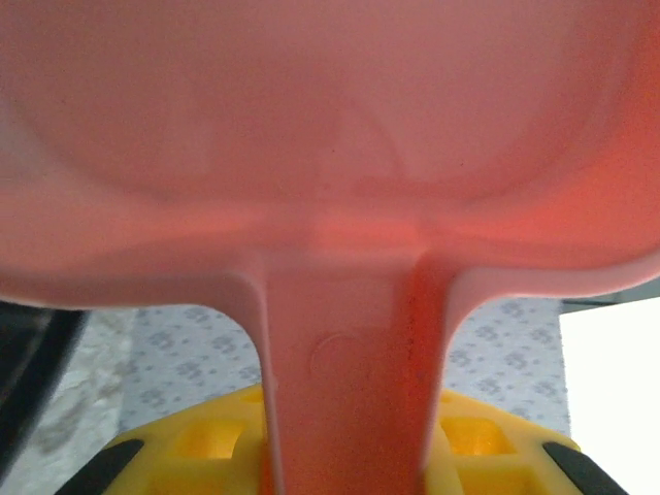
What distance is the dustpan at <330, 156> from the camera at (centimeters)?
About 7.9cm.
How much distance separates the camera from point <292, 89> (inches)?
About 3.0in.
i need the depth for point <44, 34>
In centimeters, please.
About 7.1cm.
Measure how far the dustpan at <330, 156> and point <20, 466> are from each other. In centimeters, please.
About 60.4cm.
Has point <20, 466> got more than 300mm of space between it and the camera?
Yes.
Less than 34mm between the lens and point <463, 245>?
No.
